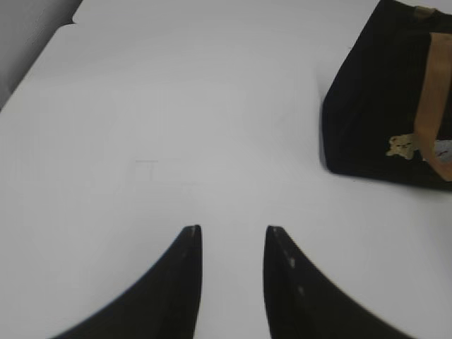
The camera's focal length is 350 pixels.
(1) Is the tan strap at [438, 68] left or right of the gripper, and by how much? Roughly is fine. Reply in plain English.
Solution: Taken left-right from the claw, the tan strap at [438, 68] is located 8 in to the right.
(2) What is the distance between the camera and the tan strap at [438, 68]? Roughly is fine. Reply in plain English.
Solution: The camera sees the tan strap at [438, 68] at a depth of 14 in.
